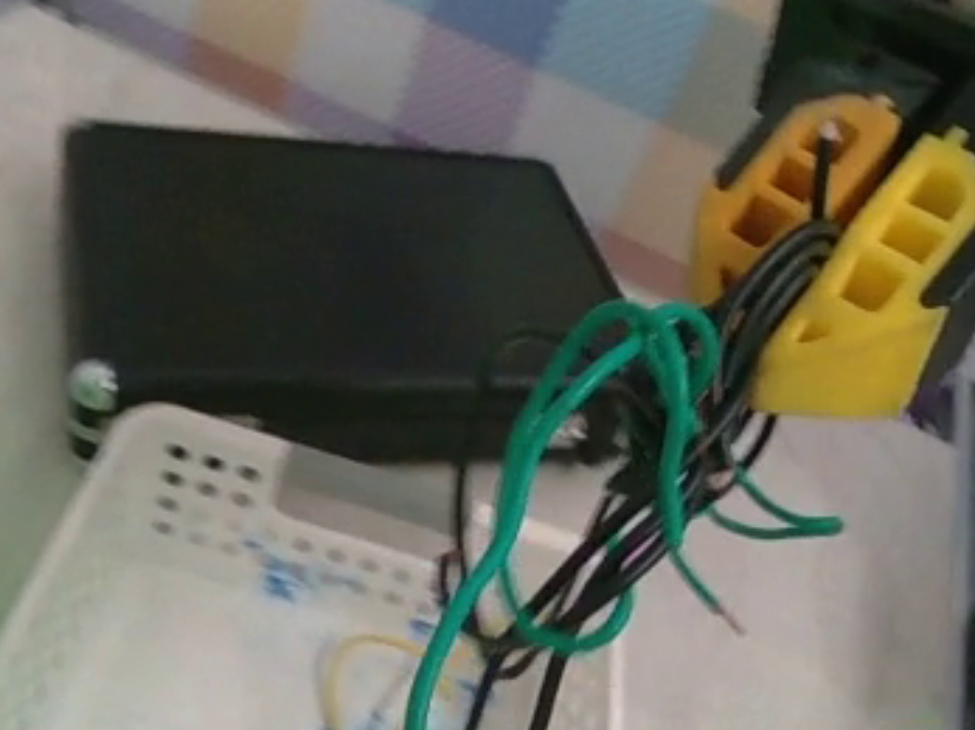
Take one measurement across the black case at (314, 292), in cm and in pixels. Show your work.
True size ≈ 28.8 cm
Edge pixels: (64, 290), (615, 295)
Size in pixels = sqrt((615 - 64)^2 + (295 - 290)^2) = 551 px
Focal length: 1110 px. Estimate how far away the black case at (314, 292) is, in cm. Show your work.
Depth = focal length * true size / size in pixels = 1110 * 28.8 / 551 = 58.0 cm
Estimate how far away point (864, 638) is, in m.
0.567
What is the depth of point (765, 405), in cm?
22.7
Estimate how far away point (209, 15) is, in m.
0.827
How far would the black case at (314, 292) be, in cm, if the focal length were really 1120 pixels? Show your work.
Depth = focal length * true size / size in pixels = 1120 * 28.8 / 551 = 58.5 cm
